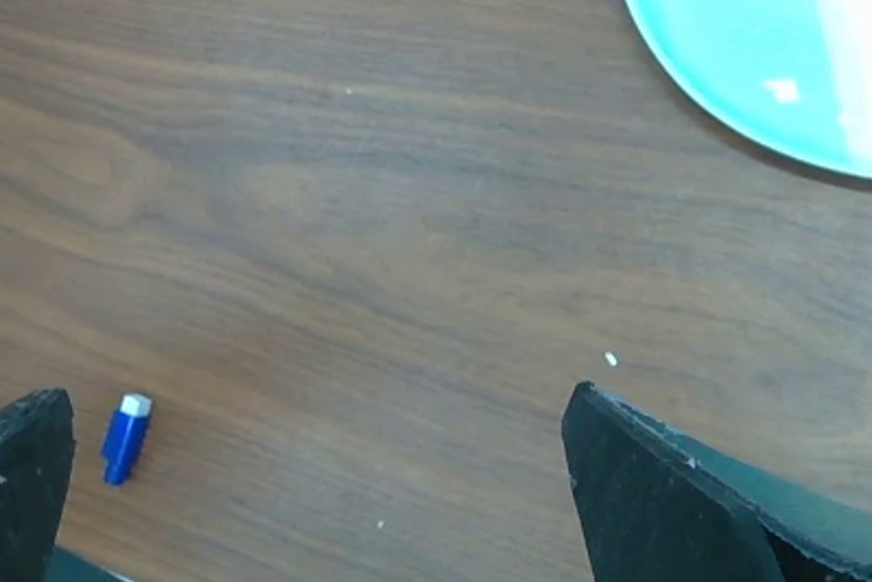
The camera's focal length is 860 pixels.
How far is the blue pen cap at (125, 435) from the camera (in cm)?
39.3
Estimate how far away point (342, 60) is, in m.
0.366
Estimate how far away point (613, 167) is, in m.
0.322
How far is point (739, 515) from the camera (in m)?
0.089
